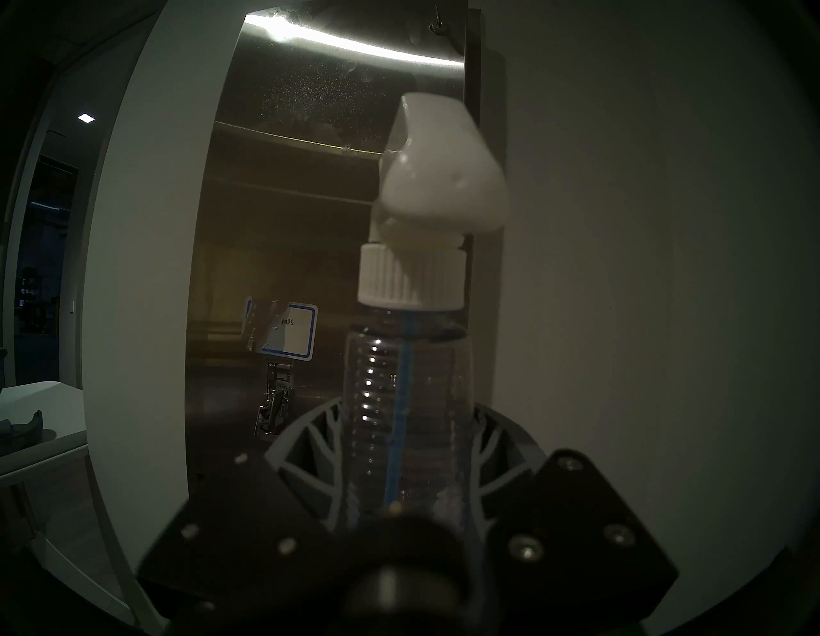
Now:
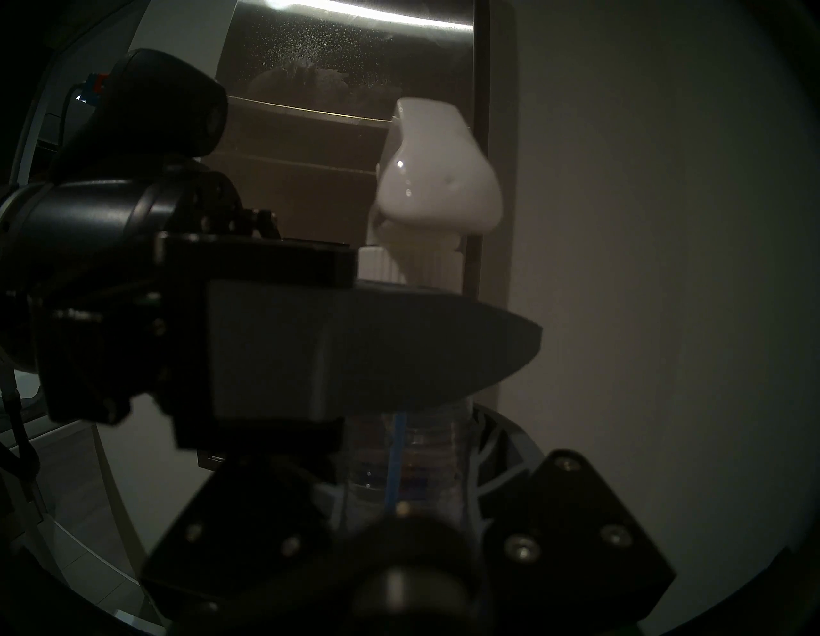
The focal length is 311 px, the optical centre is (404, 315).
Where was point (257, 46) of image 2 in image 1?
[258, 77]
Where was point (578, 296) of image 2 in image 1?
[564, 323]
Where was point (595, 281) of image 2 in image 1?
[580, 308]
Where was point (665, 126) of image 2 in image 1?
[651, 156]
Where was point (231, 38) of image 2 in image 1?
[233, 68]
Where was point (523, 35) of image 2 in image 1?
[513, 69]
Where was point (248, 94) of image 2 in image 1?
[249, 124]
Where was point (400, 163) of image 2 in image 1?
moved
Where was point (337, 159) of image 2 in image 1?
[332, 191]
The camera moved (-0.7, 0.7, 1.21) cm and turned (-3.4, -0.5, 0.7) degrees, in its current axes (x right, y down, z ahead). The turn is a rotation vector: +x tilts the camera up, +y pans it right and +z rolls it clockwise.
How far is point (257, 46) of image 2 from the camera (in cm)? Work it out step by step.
In image 1: (258, 77)
Lens distortion: too large to triangulate
Depth by eye ≈ 30.5 cm
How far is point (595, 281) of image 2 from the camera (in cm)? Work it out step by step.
In image 1: (580, 308)
Lens distortion: too large to triangulate
Depth by eye ≈ 33.7 cm
